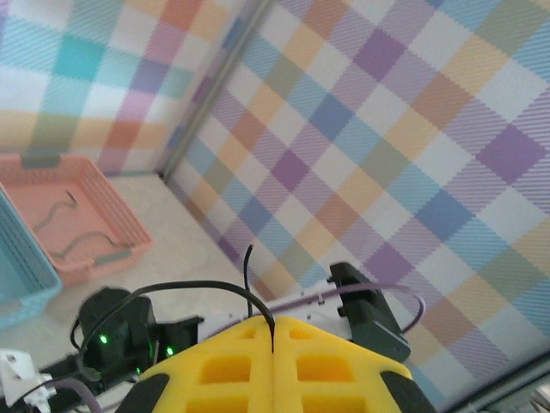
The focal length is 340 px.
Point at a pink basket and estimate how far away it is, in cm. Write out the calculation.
Pixel: (87, 230)
Edges: (40, 157), (114, 271)
Apparent size = √((114 - 40)² + (271 - 157)²) = 136 px
True size ≈ 29.6 cm
Depth = focal length · true size / apparent size = 340 · 29.6 / 136 = 74.0 cm
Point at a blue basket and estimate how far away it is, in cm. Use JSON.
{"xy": [29, 280], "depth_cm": 57.1}
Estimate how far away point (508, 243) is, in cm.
69.1
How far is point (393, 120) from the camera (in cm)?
77.0
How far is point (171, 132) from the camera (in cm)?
102.3
